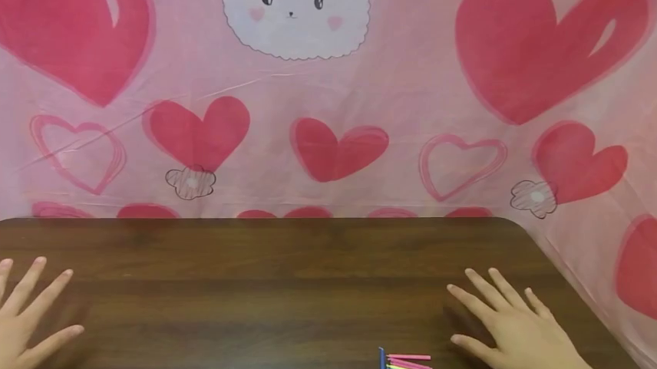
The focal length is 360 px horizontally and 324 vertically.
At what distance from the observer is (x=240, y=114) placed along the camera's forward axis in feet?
1.709

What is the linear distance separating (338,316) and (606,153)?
1.552 feet

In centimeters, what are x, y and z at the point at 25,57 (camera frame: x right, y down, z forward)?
(-40.5, -18.9, 44.4)

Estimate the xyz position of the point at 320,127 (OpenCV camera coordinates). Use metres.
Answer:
(-0.014, -0.096, 0.545)

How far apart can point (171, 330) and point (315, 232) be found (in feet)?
0.977

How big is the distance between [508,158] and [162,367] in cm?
63.3

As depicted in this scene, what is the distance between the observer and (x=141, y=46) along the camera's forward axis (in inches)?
16.94

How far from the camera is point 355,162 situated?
0.600m

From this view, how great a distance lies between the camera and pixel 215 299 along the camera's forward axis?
1.683ft

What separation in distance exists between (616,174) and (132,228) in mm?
771

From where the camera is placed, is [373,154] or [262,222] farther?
[262,222]

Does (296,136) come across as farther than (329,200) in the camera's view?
No

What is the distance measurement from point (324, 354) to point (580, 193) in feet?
1.604

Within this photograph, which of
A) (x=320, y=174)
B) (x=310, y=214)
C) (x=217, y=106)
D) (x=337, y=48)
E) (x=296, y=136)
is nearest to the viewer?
(x=337, y=48)

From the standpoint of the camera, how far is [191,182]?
591mm

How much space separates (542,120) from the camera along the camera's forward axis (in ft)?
1.930

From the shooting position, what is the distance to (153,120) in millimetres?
505

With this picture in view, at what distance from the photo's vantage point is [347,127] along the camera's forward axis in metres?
0.543

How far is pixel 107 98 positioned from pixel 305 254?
404mm

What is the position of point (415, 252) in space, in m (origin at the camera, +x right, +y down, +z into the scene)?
(0.154, 0.135, 0.652)

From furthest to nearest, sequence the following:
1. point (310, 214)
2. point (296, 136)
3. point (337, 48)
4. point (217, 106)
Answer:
point (310, 214), point (296, 136), point (217, 106), point (337, 48)

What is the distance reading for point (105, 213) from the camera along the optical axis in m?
0.618

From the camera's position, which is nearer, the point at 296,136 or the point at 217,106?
the point at 217,106
